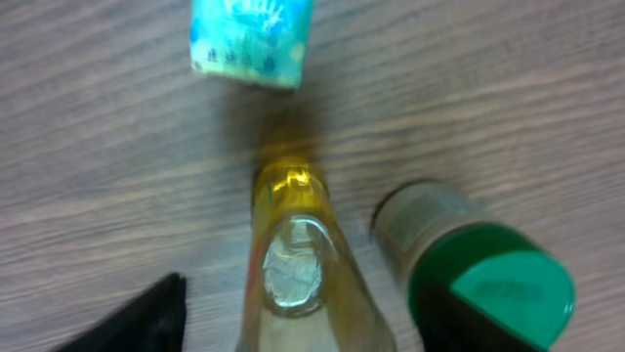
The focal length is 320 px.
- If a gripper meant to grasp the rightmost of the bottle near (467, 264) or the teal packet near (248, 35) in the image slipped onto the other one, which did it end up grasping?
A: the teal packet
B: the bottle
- A
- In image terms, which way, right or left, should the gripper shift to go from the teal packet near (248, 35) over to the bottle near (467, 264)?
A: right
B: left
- A
